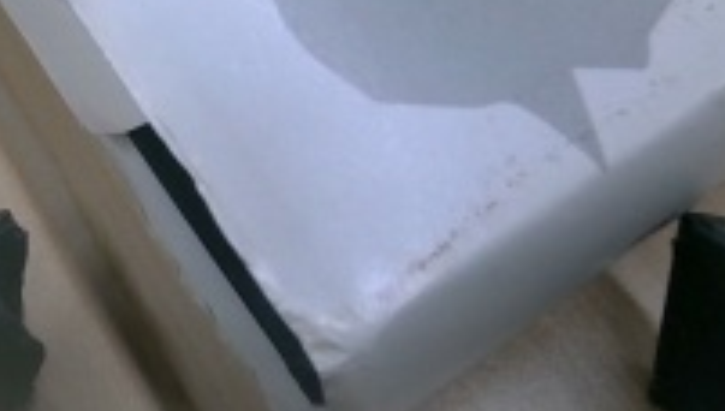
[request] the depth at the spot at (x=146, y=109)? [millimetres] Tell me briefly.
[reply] 72 millimeters.
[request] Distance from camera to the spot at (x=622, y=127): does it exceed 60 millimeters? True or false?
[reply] true
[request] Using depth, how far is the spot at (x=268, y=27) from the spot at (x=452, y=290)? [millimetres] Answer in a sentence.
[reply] The distance is about 31 millimeters.
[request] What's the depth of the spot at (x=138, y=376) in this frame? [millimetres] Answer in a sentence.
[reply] The spot at (x=138, y=376) sits about 99 millimeters away.
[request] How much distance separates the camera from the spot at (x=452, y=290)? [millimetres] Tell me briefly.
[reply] 69 millimeters or so.
